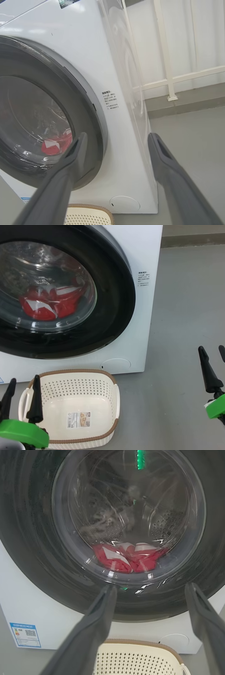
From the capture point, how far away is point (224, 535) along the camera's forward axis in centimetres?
29.6

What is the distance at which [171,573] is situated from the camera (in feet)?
1.292

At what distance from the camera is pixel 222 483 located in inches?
10.01

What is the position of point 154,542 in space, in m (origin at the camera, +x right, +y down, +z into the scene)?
(0.112, -0.053, 0.451)

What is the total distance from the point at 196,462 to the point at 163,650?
0.457m

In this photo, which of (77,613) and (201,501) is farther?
(77,613)

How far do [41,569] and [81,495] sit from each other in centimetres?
17.0

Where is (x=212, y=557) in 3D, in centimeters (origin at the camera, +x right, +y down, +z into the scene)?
(20.8, -0.9, 32.6)

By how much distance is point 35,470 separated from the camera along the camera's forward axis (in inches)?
11.94

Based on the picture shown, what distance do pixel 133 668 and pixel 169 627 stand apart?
0.160 meters

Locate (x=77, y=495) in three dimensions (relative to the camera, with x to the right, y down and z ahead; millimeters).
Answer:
(-71, -139, 382)

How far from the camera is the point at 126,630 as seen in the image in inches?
19.92

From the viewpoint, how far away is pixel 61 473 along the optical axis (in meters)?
0.325

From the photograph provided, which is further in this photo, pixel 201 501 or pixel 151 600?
pixel 151 600

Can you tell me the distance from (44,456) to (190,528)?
0.297 meters

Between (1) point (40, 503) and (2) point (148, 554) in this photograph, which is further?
(2) point (148, 554)

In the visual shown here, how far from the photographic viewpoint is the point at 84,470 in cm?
34.1

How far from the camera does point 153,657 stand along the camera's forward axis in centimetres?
48.1

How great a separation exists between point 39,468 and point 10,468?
0.039 meters

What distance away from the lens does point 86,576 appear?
412mm

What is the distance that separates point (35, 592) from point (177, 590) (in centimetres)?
33.2
